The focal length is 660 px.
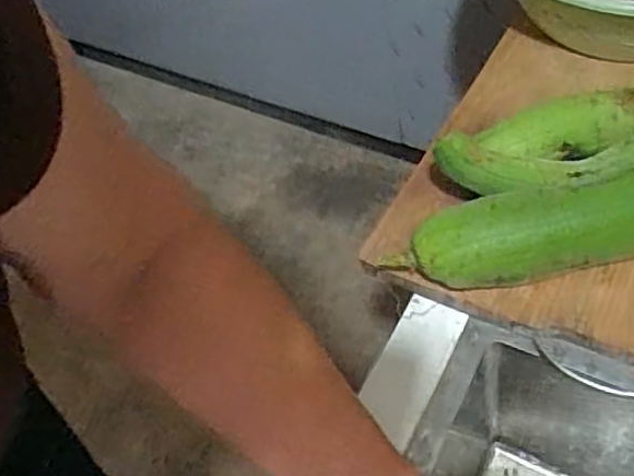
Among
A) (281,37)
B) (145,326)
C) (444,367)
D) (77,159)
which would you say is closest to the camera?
(77,159)

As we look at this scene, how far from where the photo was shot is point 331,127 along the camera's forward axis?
5.393 ft

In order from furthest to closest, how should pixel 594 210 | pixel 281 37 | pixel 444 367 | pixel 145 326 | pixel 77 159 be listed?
pixel 281 37, pixel 444 367, pixel 594 210, pixel 145 326, pixel 77 159

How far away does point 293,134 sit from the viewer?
174.4cm

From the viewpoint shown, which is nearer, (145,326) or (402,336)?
(145,326)

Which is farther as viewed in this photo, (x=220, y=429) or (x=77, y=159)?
(x=220, y=429)

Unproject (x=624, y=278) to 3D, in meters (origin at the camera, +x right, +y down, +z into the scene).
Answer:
(0.256, 0.036, 0.518)

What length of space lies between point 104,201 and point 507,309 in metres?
0.310

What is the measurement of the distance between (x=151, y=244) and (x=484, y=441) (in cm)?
42.2

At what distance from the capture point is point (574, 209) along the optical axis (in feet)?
1.552

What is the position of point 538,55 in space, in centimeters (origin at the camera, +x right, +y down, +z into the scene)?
(24.0, -20.0, 67.7)

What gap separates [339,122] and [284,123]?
0.190 metres

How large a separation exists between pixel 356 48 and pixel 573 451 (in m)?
0.996

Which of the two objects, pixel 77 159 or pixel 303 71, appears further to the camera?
pixel 303 71

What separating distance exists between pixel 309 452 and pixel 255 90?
1.382 m

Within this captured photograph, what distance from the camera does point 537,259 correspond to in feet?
1.557

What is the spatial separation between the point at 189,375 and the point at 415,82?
1.067m

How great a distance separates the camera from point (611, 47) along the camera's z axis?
0.614 metres

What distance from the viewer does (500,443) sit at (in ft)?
2.116

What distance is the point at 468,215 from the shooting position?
0.493 m

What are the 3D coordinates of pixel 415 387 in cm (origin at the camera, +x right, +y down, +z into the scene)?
(7.9, 11.6, 52.4)

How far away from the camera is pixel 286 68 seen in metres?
1.542

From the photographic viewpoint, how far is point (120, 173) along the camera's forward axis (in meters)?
0.359
